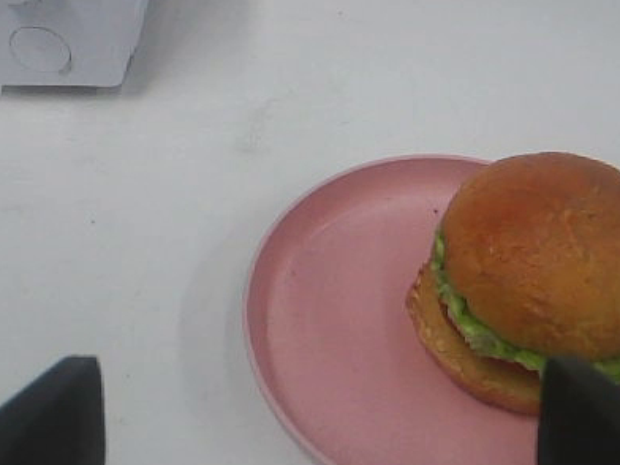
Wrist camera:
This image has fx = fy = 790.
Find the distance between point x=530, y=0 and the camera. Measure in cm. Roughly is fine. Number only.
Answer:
61
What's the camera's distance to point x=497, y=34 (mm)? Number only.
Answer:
585
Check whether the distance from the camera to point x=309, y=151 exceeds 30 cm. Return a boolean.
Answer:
true
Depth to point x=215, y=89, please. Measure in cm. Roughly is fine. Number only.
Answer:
54
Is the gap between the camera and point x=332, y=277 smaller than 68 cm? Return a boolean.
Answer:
true
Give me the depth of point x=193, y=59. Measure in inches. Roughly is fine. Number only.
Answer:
22
